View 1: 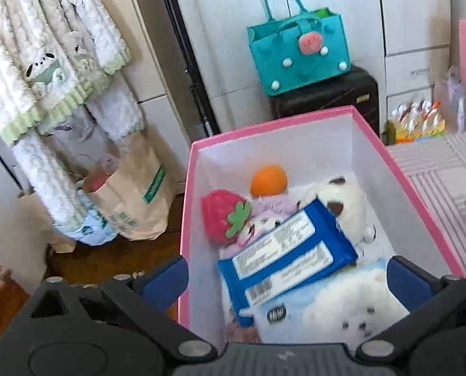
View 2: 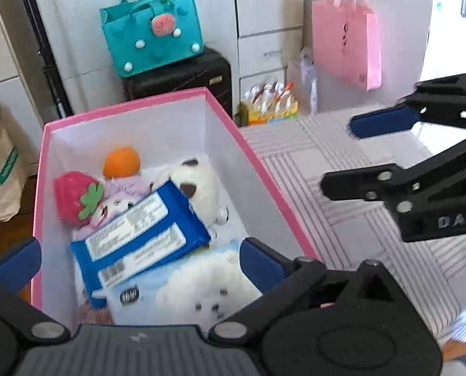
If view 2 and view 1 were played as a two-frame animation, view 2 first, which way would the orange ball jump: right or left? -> right
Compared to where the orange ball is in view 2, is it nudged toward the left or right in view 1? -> right
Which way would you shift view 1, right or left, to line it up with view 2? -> left
